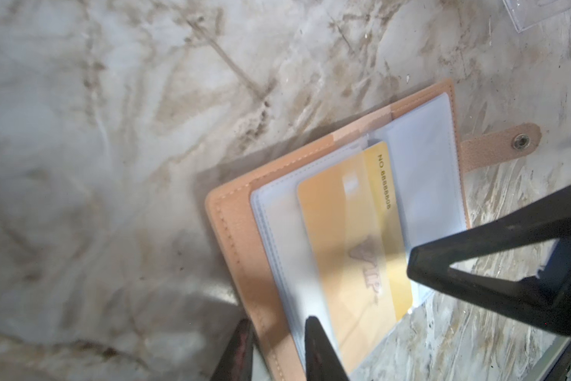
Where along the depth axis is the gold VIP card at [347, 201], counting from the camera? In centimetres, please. ~11.3 centimetres
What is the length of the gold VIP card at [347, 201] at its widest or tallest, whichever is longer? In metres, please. ~0.086 metres
